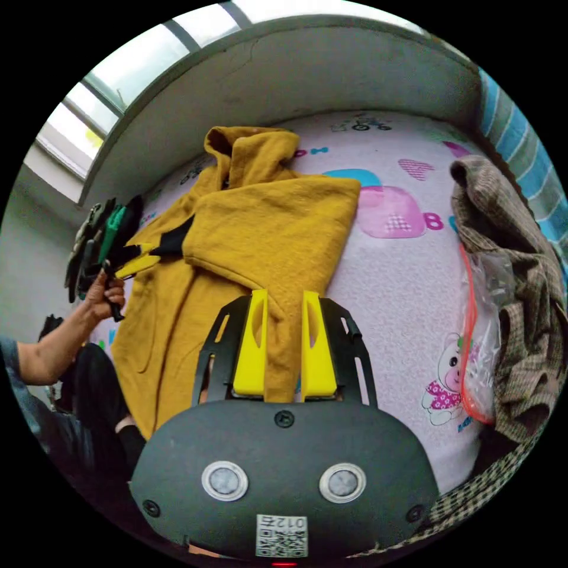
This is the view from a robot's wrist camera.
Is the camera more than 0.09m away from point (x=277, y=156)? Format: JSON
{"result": true}
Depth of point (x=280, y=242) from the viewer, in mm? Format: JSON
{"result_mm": 185}
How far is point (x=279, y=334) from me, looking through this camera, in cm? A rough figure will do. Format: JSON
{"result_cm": 15}
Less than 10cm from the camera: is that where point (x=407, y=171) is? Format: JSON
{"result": false}
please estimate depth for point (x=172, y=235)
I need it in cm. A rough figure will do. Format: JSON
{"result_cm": 29}
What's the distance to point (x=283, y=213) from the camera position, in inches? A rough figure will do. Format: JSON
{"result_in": 8}
